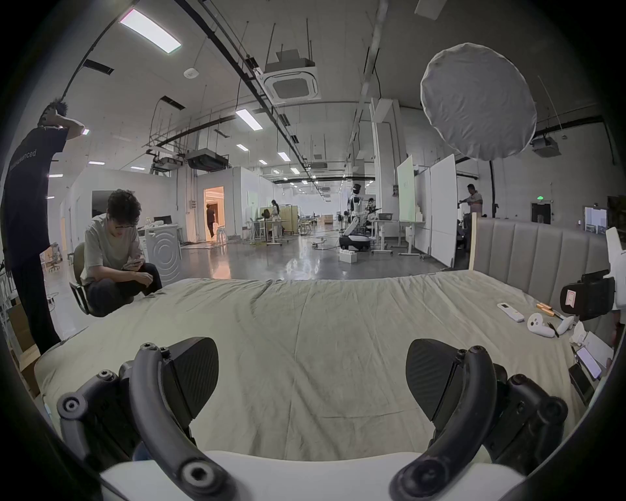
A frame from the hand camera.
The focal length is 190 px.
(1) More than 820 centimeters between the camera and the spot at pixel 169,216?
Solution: nope
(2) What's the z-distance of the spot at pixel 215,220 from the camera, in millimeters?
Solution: 6765 millimeters
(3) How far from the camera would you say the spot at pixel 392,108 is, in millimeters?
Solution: 4794 millimeters
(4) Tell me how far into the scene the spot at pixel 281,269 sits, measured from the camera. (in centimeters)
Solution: 312.6 centimeters
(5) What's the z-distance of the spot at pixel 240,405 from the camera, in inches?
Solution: 10.2 inches
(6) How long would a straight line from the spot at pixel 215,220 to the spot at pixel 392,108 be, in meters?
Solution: 7.892 meters
